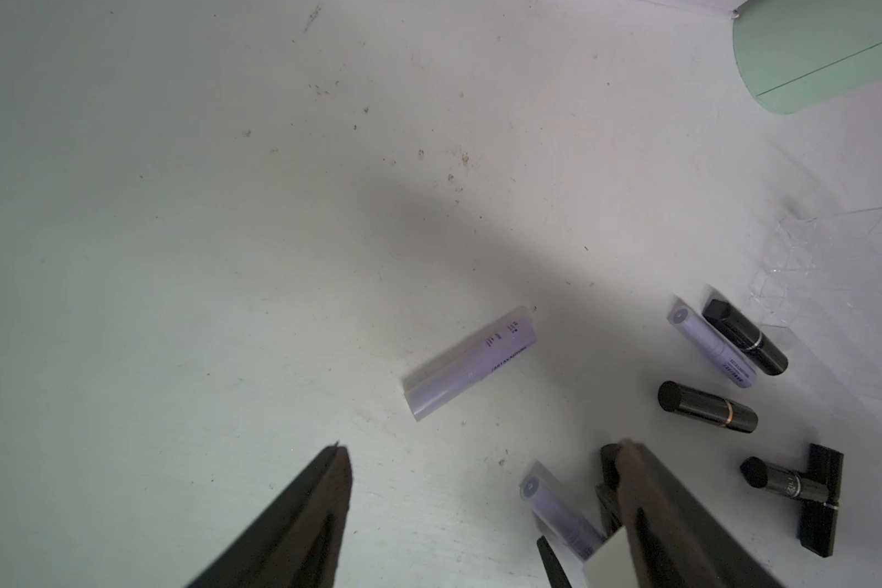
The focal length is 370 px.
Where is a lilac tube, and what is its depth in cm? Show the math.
Location: (502, 345)
Endpoints: (410, 408), (530, 325)
Apparent size = sqrt((530 - 410)**2 + (408 - 325)**2) = 146 px
Physical size ~ 8.0 cm
Distance from the camera = focal length * physical size / apparent size = 370 * 8.0 / 146 = 20.3 cm
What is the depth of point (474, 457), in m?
0.223
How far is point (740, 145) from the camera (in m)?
0.311
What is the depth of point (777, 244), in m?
0.319
